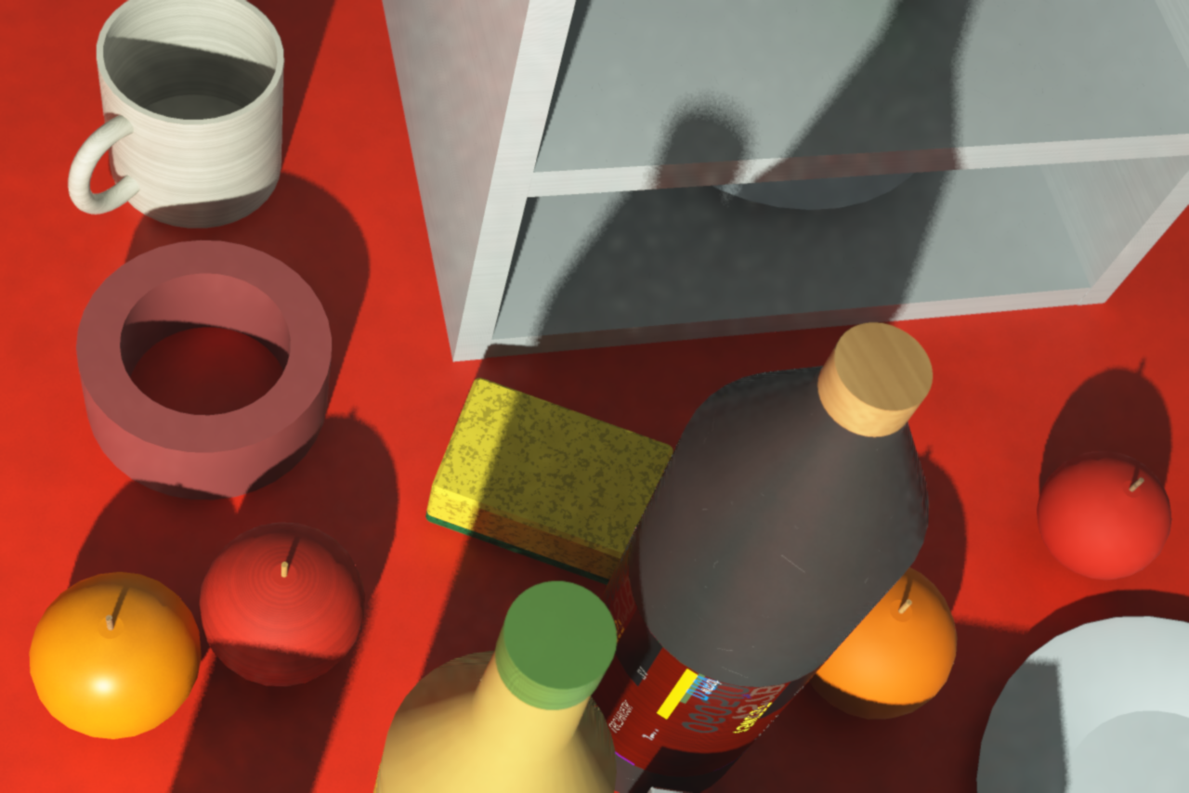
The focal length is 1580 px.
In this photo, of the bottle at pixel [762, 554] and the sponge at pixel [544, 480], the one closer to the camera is the bottle.
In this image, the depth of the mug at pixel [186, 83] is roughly 836 mm.
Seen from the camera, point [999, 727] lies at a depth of 739 mm.
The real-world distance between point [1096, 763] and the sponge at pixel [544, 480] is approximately 295 mm.
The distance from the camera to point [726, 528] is 504 mm.
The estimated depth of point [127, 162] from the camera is 777 mm.
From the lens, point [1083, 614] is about 794 mm away.
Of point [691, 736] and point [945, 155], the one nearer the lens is point [691, 736].
